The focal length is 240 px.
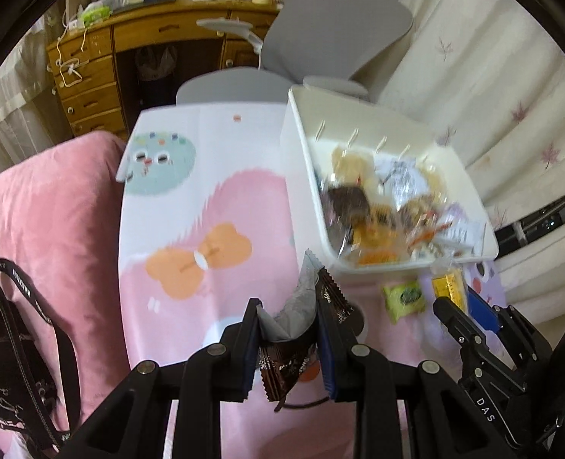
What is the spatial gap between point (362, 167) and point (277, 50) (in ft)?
2.360

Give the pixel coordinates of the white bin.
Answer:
[305, 171]

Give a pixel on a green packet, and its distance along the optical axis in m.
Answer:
(404,299), 0.245 m

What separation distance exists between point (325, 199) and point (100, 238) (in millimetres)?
406

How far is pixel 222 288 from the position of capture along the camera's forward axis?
8.62 inches

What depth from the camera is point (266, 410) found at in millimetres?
173

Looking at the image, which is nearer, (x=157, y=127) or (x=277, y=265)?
(x=277, y=265)

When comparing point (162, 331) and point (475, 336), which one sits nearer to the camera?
point (475, 336)

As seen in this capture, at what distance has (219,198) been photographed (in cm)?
26.3

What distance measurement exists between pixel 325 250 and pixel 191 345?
5.83 inches

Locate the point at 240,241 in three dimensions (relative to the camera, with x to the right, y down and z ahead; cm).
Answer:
(-4.4, 1.2, 24.6)

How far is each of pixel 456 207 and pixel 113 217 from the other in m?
0.635

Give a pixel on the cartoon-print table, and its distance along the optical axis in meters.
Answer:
[210,179], 0.272 meters

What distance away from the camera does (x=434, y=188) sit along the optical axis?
331mm

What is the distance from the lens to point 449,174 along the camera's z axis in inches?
13.40

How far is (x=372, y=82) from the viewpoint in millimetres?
583

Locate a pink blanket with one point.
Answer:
[49, 225]

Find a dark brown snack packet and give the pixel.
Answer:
[305,324]

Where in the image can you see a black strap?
(9, 326)

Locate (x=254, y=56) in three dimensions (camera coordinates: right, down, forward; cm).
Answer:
(-13.0, -79.9, 86.1)

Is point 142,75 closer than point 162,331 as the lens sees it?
No

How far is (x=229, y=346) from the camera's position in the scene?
0.079 meters

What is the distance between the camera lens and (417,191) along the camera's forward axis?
29.5 centimetres
